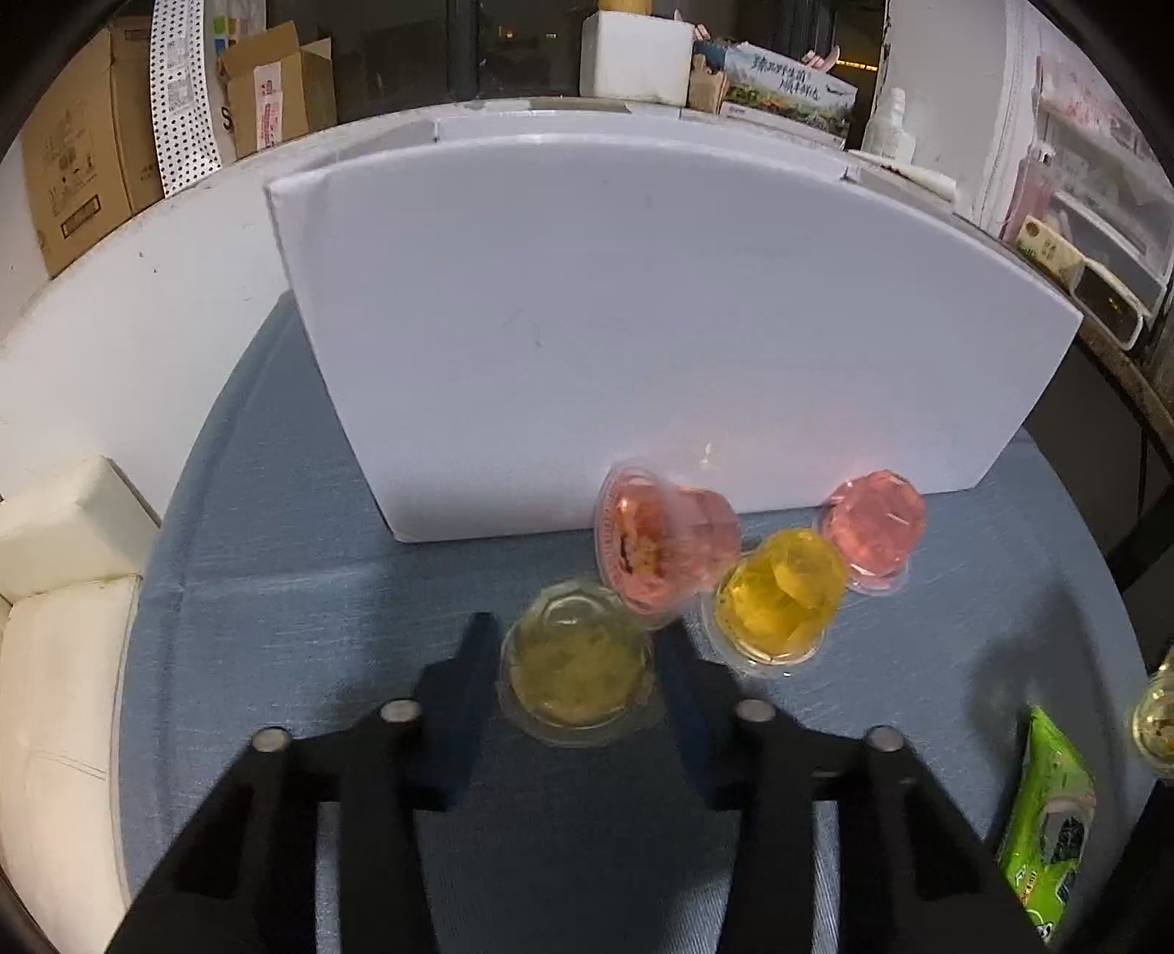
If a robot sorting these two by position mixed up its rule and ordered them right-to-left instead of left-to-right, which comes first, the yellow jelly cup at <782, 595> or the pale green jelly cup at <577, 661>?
The yellow jelly cup.

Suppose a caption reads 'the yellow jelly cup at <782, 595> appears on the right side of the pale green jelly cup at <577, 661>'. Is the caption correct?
Yes.

